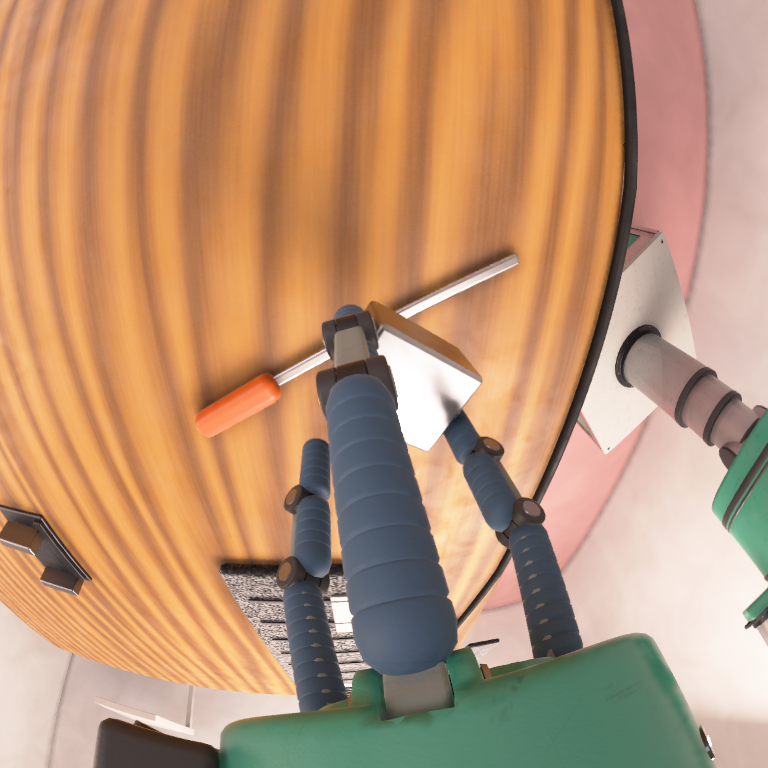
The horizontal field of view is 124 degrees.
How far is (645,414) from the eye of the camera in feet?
3.108

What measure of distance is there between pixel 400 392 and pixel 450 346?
0.146 ft

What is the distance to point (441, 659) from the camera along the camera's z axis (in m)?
0.038

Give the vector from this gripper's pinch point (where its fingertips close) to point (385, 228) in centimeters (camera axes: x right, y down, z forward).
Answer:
(0.5, -11.6, 4.4)

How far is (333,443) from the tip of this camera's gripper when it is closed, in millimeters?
108

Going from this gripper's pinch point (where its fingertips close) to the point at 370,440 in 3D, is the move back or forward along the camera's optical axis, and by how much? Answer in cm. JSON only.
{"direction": "back", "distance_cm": 11.2}

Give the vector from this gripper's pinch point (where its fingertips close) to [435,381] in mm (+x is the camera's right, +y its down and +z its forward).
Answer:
(28, -14, -14)

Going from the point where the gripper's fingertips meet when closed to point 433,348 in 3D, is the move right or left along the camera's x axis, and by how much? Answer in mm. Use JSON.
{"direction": "right", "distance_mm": 26}

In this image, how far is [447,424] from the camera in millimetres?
175

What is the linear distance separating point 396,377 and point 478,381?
4.0 cm

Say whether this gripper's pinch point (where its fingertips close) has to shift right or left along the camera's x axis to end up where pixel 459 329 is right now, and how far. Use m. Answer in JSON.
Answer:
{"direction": "right", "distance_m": 0.062}

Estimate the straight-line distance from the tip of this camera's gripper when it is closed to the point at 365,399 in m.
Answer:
0.104

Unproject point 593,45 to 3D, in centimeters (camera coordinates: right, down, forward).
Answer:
(16.8, -27.1, 15.2)

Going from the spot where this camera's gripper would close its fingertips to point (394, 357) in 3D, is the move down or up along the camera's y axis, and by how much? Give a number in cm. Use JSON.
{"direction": "up", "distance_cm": 2.5}

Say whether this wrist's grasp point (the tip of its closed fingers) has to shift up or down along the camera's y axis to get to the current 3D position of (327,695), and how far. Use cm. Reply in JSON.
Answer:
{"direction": "down", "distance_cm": 7.9}

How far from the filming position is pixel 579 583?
1836 mm

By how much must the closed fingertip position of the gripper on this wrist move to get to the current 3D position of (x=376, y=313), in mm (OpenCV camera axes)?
(1, -45, -17)

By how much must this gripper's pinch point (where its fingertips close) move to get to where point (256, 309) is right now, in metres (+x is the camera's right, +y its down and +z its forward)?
(-0.085, -0.065, 0.058)

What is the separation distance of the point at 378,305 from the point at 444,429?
0.230ft

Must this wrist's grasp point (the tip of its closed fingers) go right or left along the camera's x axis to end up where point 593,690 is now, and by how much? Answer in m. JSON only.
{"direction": "right", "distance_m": 0.031}
